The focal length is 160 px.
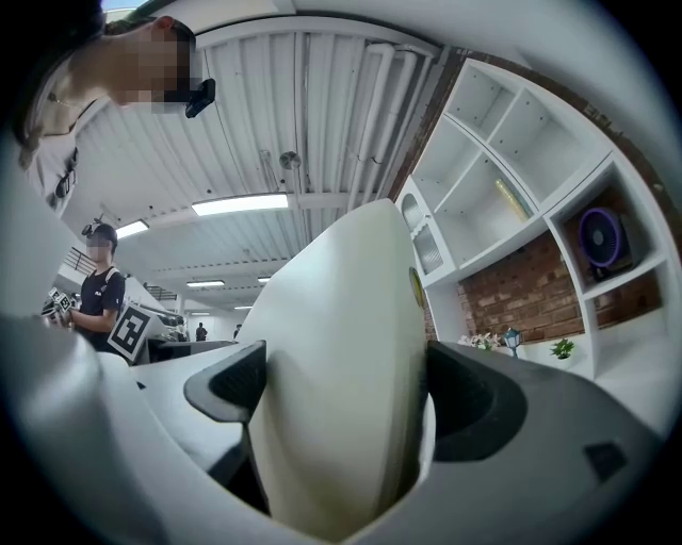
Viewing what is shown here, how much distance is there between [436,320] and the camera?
83.6cm

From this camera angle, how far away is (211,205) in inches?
61.53

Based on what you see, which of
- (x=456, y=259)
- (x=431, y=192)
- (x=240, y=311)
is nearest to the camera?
(x=456, y=259)

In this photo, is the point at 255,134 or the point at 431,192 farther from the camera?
the point at 255,134

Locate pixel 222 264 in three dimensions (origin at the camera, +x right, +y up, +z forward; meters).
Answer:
(-3.244, 0.049, 3.785)

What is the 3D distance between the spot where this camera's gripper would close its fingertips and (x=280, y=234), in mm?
3300

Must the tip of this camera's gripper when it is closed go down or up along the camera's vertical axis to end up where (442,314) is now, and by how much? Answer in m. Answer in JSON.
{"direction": "down", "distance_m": 0.237}

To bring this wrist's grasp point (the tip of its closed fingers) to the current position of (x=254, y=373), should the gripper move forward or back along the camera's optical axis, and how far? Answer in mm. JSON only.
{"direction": "back", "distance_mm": 36}

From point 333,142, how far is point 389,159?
2.244 feet

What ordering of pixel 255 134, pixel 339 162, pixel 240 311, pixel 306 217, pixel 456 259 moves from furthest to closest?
pixel 240 311, pixel 306 217, pixel 339 162, pixel 255 134, pixel 456 259

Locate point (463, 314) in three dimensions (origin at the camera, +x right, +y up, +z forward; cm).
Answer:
(77.5, -31.0, 87.0)

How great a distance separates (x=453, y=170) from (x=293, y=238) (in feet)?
9.946

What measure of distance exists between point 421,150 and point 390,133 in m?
0.310

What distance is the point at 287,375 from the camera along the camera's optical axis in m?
0.076

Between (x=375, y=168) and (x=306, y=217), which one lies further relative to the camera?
(x=306, y=217)

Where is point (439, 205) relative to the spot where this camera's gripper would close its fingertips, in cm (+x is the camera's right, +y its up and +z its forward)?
(50.4, 36.2, 61.6)

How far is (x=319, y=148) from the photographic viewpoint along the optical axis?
1.612 meters

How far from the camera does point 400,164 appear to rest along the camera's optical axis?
1.513 metres

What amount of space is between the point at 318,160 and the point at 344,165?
360 mm

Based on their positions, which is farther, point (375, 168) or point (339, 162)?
point (339, 162)

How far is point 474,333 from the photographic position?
836mm

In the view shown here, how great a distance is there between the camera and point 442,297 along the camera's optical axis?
0.898 metres

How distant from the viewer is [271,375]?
0.274ft

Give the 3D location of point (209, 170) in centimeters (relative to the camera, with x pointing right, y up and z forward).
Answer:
(-166.6, 120.3, 150.6)

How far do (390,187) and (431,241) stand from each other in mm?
1301

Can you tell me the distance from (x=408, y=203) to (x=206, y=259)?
4589mm

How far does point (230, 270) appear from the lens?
3.877 meters
